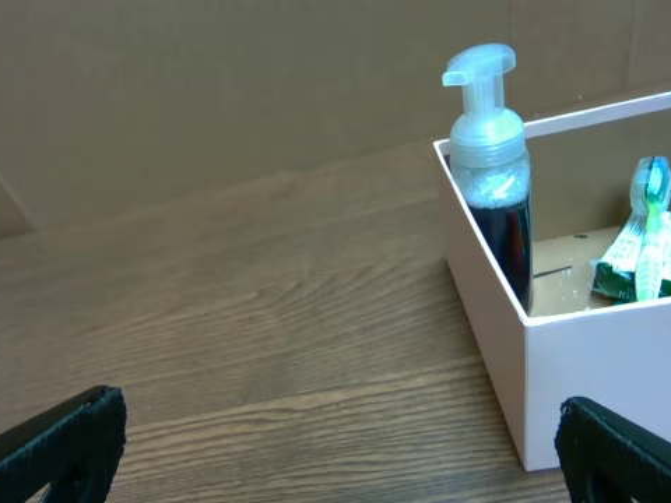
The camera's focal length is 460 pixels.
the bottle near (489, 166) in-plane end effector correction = 8 cm right / 0 cm up
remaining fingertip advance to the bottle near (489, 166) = 18 cm
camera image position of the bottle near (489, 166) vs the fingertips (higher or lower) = higher
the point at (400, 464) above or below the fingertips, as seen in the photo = below
